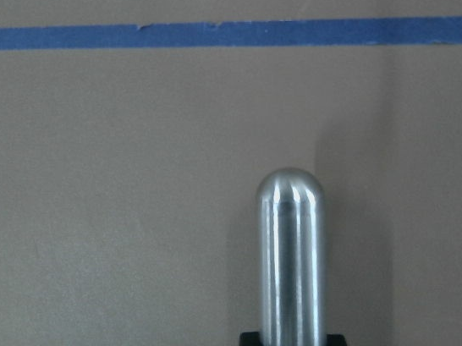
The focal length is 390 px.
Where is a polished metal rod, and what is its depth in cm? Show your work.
Location: (290, 194)
Edge pixels: (261, 258), (324, 256)
Span in pixels = sqrt((324 - 261)^2 + (258 - 256)^2) = 63 px
Actual span ≈ 2.4 cm
Depth = focal length * actual span / span in pixels = 390 * 2.4 / 63 = 14.9 cm
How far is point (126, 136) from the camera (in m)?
0.176
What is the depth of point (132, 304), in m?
0.190
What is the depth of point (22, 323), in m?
0.207
